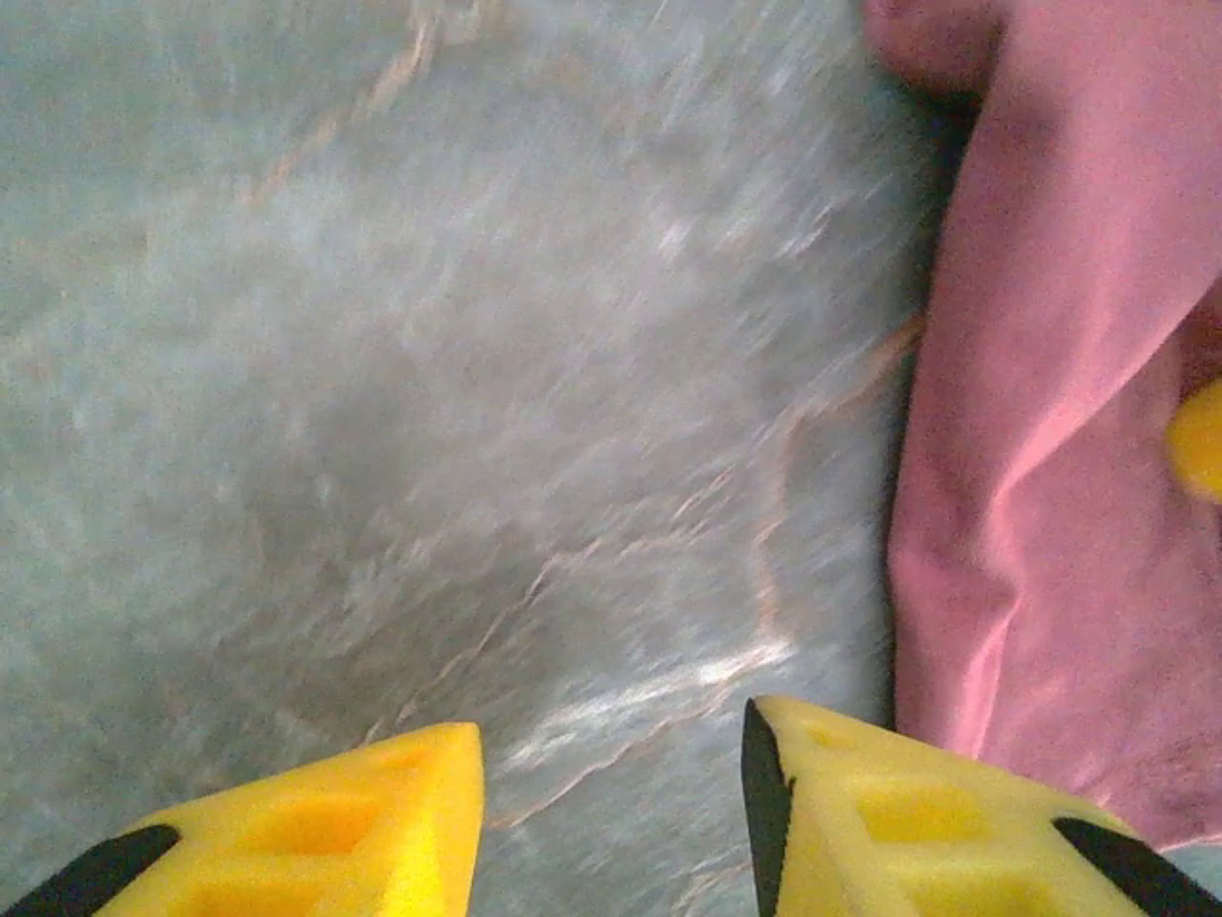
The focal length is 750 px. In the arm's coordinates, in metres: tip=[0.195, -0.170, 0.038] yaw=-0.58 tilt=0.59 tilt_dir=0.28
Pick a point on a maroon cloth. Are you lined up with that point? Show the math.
Maroon cloth: at (1058, 564)
Spot straight below the gripper: (528, 663)
Error right in the image ≈ 0.120 m
Error up in the image ≈ 0.009 m
Image right, in the arm's axes = (cos(yaw), sin(yaw)) = (cos(-0.58), sin(-0.58)) = (0.836, -0.548)
Image up, in the arm's axes = (-sin(yaw), cos(yaw)) = (0.548, 0.836)
Move = error right · image right + error up · image up = 0.120 · (0.836, -0.548) + 0.009 · (0.548, 0.836) = (0.105, -0.058) m
Target = tip + move = (0.195, -0.170) + (0.105, -0.058) = (0.300, -0.228) m
Length of the move = √(0.105² + (-0.058)²) = 0.120 m
Lined up (within 0.02 m)? 0.120 ≥ 0.02, so no
